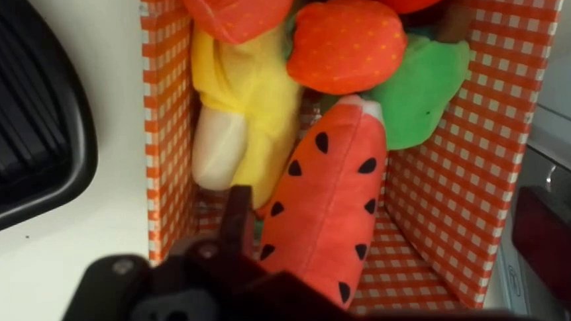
the watermelon toy at (325,198) distance from the spot at (122,23) = 151 mm
the spot at (430,308) ↔ the spot at (363,222) distance = 80 mm
lens-to-watermelon toy at (325,198) distance = 231 mm
the spot at (430,308) z-depth = 277 mm
Euclidean the spot at (20,42)–the spot at (287,30) = 140 mm
